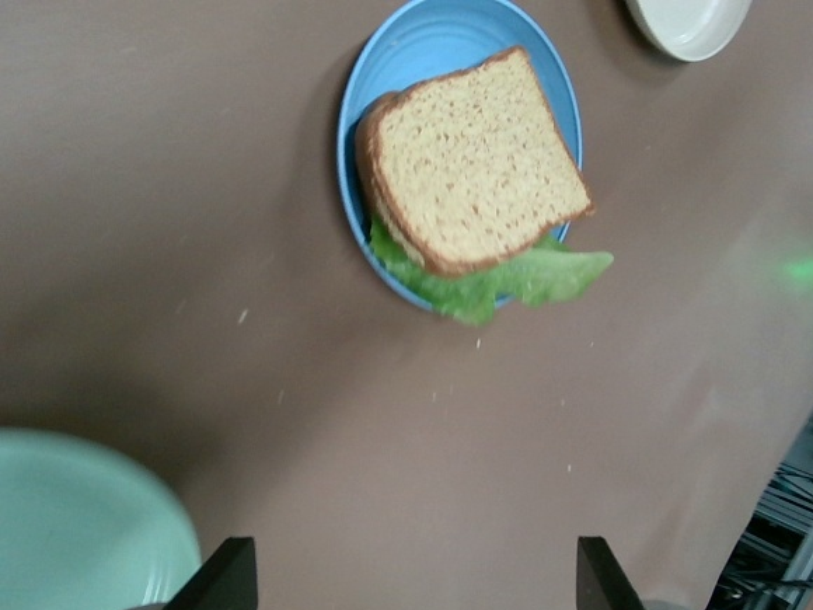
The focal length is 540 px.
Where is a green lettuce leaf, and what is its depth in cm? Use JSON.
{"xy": [543, 274], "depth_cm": 36.7}
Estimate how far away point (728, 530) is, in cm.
83.3
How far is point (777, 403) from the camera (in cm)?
84.3
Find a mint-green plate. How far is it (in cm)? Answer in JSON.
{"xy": [98, 539], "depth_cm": 27.7}
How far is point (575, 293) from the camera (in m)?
0.380
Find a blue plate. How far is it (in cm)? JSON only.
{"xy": [431, 38], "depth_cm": 33.6}
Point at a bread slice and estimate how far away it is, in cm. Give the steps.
Pixel: (468, 171)
Opposite edges: (426, 81), (506, 259)
Apparent size = sqrt((506 - 426)**2 + (259 - 81)**2) = 195 px
True size ~ 11.1 cm
Depth = focal length * true size / apparent size = 540 * 11.1 / 195 = 30.7 cm
